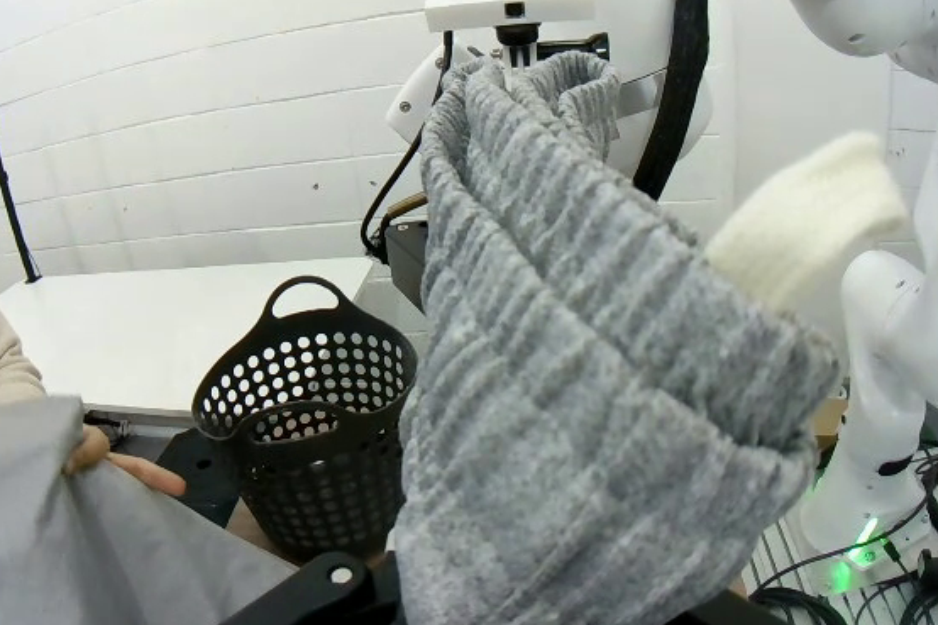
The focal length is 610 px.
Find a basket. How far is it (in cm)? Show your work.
Location: (298, 405)
Endpoints: (252, 512), (399, 332)
Size in the image = sqrt((399 - 252)**2 + (512 - 332)**2) = 232 px
Physical size ~ 26.4 cm
Depth = focal length * physical size / size in the image = 610 * 26.4 / 232 = 69.4 cm
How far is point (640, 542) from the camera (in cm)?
6.6
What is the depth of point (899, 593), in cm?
55.0
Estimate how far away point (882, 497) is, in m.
0.579
